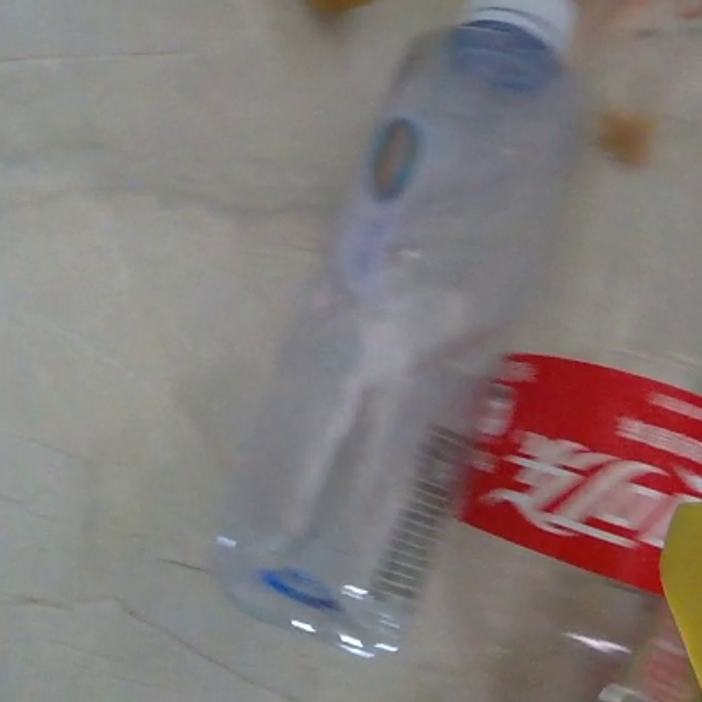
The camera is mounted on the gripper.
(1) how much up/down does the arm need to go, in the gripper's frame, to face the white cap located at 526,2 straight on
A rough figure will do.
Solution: Seen from the wrist camera, the white cap located at 526,2 sits off the gripper axis vertically, at 6 centimetres up.
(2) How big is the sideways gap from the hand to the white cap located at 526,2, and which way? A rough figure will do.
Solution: The left/right displacement of the white cap located at 526,2 relative to the tool tip is 6 centimetres right.
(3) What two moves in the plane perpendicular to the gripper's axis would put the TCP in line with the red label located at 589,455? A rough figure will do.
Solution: The sideways and vertical offset from the gripper's axis to the red label located at 589,455 is 6 centimetres right and 3 centimetres down.
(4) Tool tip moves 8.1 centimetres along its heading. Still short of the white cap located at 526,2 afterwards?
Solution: yep
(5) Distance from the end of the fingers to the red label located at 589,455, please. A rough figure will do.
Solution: From the fingertips, the distance to the red label located at 589,455 comes to 9 centimetres.
